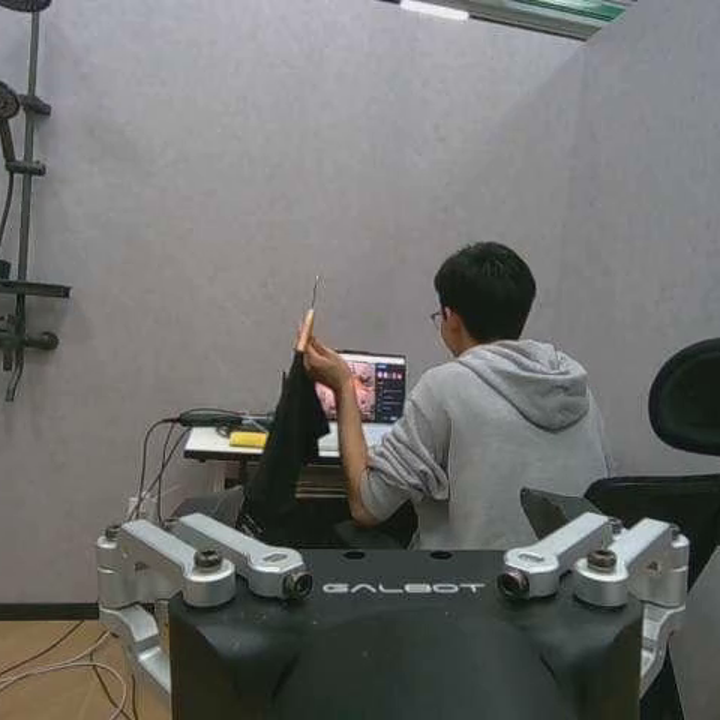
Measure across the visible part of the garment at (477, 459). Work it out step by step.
Physical size ~ 40.2 cm
Endpoints: (417, 515), (579, 366)
Size in pixels = sqrt((579 - 417)**2 + (515 - 366)**2) = 220 px
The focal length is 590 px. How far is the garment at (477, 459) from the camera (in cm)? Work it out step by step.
Distance from the camera = focal length * physical size / size in pixels = 590 * 40.2 / 220 = 107.8 cm
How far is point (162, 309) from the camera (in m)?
1.936
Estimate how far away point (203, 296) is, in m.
1.955
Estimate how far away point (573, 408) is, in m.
1.010
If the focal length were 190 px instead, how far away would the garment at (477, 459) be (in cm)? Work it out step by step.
Distance from the camera = focal length * physical size / size in pixels = 190 * 40.2 / 220 = 34.7 cm
